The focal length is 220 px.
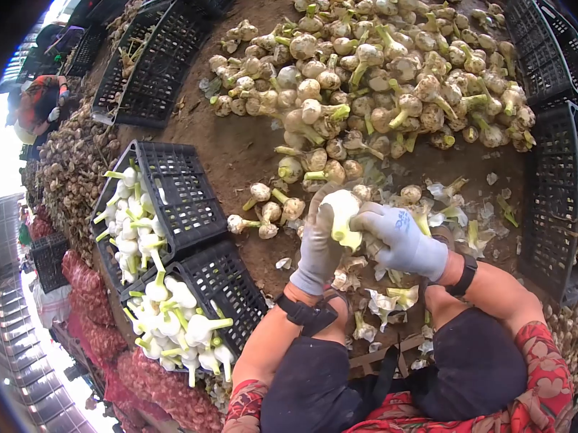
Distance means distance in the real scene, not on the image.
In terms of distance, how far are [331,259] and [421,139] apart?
0.348 meters

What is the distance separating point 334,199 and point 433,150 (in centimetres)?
31.7

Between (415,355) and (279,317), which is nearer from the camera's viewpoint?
(279,317)

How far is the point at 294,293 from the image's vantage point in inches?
12.86

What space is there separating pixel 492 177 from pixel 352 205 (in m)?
0.425

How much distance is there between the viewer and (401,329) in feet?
1.655

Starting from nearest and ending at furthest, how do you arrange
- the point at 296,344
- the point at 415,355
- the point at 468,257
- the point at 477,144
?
the point at 468,257
the point at 296,344
the point at 477,144
the point at 415,355

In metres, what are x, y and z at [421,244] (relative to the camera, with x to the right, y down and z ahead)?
(0.170, 0.035, 0.250)

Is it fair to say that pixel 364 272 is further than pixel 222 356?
Yes

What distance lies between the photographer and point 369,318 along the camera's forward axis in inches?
21.07

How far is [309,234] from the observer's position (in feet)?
1.014

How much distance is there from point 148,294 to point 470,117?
85.7 cm

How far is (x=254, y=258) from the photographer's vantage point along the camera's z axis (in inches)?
24.58

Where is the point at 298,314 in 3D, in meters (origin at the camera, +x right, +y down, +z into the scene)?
(0.012, 0.150, 0.318)

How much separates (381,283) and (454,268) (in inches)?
11.38

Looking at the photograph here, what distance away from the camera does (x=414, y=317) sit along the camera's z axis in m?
0.492

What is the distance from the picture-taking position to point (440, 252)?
24.8 cm

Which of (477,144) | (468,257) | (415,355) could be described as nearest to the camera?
(468,257)

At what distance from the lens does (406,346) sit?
48.7 cm

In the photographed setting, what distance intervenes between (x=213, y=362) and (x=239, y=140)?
0.579 m

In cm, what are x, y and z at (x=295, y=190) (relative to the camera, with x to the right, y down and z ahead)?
(1.6, -6.3, 54.0)

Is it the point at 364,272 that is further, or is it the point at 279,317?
the point at 364,272

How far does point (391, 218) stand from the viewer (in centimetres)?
25.8
